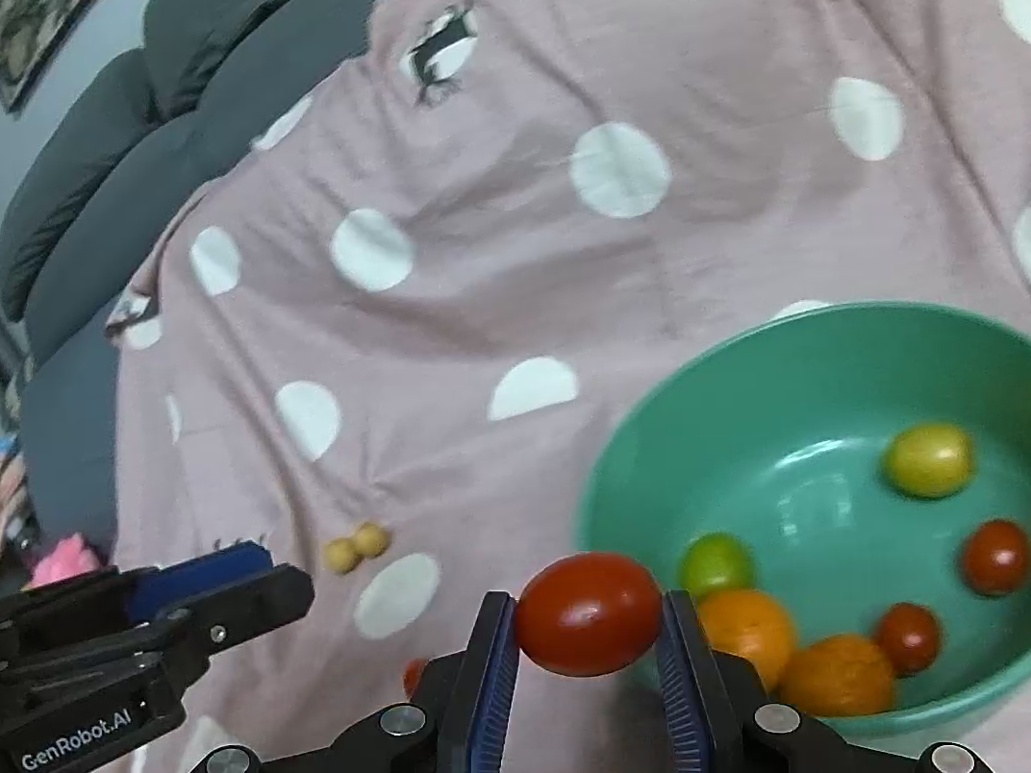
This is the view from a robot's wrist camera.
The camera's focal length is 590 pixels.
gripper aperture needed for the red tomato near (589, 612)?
About 2.9 centimetres
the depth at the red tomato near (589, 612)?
About 11.2 centimetres
